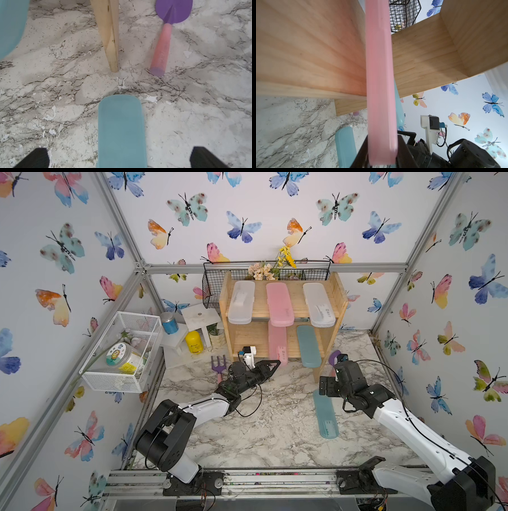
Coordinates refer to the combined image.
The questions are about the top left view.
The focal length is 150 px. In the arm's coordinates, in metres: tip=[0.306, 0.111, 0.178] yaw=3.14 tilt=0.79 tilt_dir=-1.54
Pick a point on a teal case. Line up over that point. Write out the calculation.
Teal case: pixel (121, 148)
Where the gripper would land: (119, 138)
Offset right in the picture: about 0.004 m
Offset up in the picture: about -0.013 m
Picture right, in the arm's axes = (cos(yaw), sin(yaw)) = (cos(3.14), sin(3.14)) = (-1.000, 0.002)
Picture up, in the arm's axes = (-sin(yaw), cos(yaw)) = (-0.002, -1.000)
Move = offset right * picture right + offset up * picture up = 0.004 * (-1.000, 0.002) + (-0.013) * (-0.002, -1.000) = (-0.004, 0.013) m
New position = tip + move = (0.306, 0.111) + (-0.004, 0.013) = (0.302, 0.124) m
Distance to move = sqrt((-0.004)^2 + 0.013^2) = 0.014 m
Lined up to begin with (within 0.02 m)? 0.014 < 0.02, so yes
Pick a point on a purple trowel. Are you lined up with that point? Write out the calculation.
Purple trowel: pixel (175, 0)
Where the gripper would land: (119, 138)
Offset right in the picture: about 0.117 m
Offset up in the picture: about 0.250 m
Picture right, in the arm's axes = (cos(yaw), sin(yaw)) = (cos(3.14), sin(3.14)) = (-1.000, 0.002)
Picture up, in the arm's axes = (-sin(yaw), cos(yaw)) = (-0.002, -1.000)
Move = offset right * picture right + offset up * picture up = 0.117 * (-1.000, 0.002) + 0.250 * (-0.002, -1.000) = (-0.118, -0.250) m
New position = tip + move = (0.306, 0.111) + (-0.118, -0.250) = (0.188, -0.139) m
Distance to move = sqrt((-0.118)^2 + (-0.250)^2) = 0.276 m
Lined up (within 0.02 m)? 0.276 >= 0.02, so no
